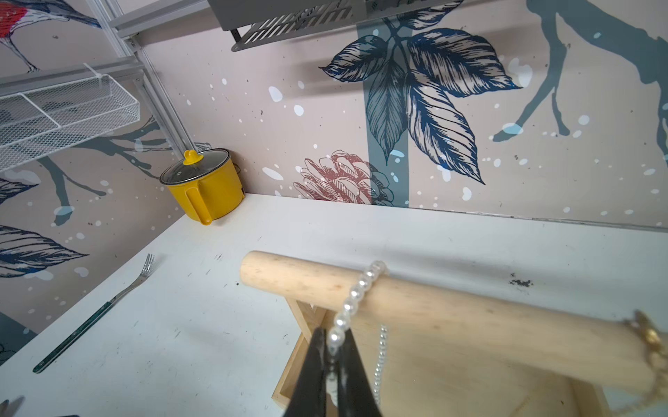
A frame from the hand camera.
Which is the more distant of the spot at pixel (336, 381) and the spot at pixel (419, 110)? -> The spot at pixel (419, 110), it's more distant.
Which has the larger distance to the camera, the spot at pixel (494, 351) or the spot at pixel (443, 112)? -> The spot at pixel (443, 112) is deeper.
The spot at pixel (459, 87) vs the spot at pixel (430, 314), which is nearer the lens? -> The spot at pixel (430, 314) is nearer the lens.
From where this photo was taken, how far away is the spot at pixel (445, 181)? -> Looks like 48.3 centimeters.
